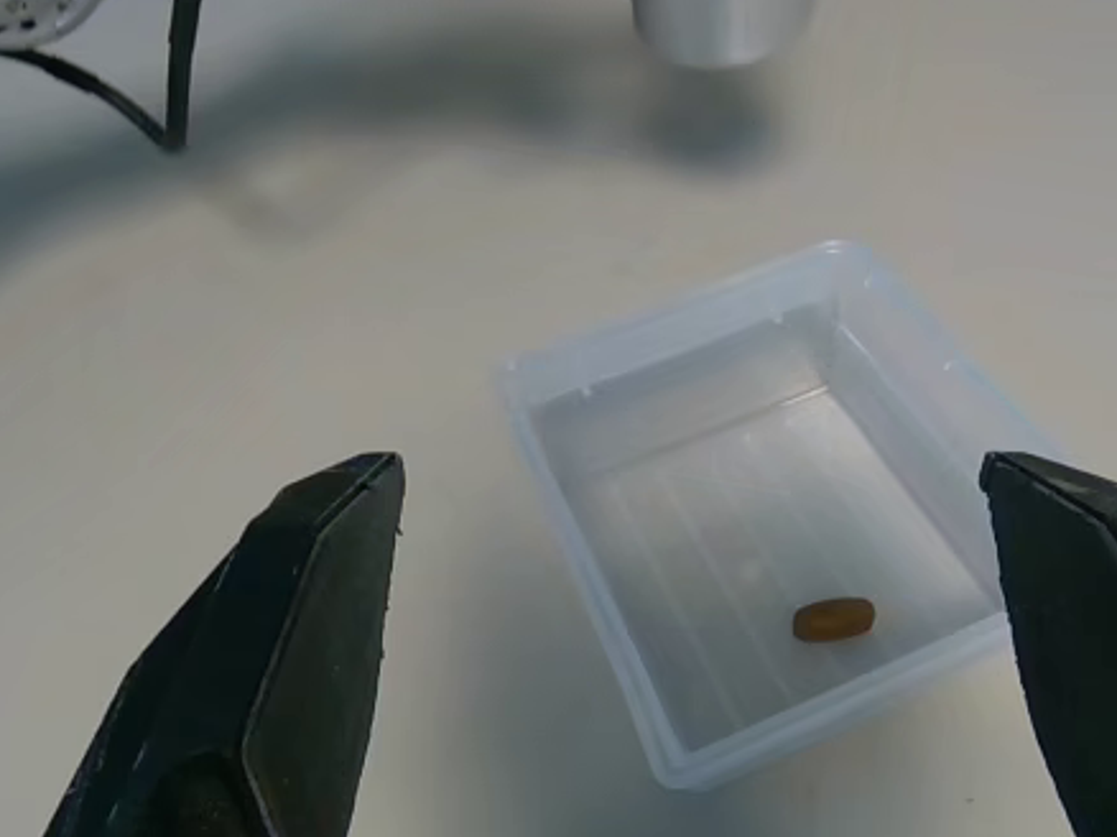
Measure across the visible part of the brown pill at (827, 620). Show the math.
Physical size: about 1.9 cm
Edges: (794, 620), (873, 620)
Size in pixels = 873 - 794 = 79 px
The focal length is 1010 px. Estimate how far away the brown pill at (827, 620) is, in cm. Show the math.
Distance from the camera = focal length * physical size / size in pixels = 1010 * 1.9 / 79 = 24.3 cm
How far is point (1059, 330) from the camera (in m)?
0.30
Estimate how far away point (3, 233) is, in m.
0.42
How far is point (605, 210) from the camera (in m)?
0.37
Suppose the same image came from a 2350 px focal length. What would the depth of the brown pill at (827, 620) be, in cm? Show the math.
Distance from the camera = focal length * physical size / size in pixels = 2350 * 1.9 / 79 = 56.5 cm
